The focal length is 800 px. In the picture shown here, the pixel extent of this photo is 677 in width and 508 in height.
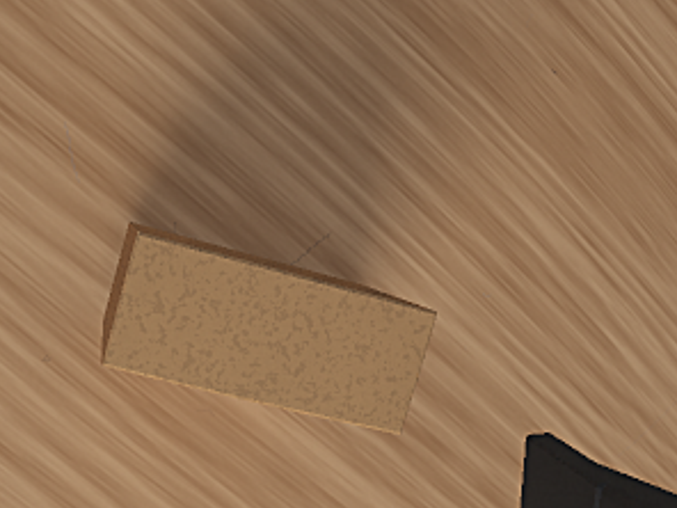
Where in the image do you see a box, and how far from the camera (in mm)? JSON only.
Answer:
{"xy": [264, 330], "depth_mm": 196}

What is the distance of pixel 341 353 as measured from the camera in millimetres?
203

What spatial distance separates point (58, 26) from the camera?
0.238 meters

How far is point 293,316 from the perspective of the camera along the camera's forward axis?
0.198m

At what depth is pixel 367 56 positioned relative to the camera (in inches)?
10.57

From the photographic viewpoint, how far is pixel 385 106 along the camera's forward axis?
27.2cm
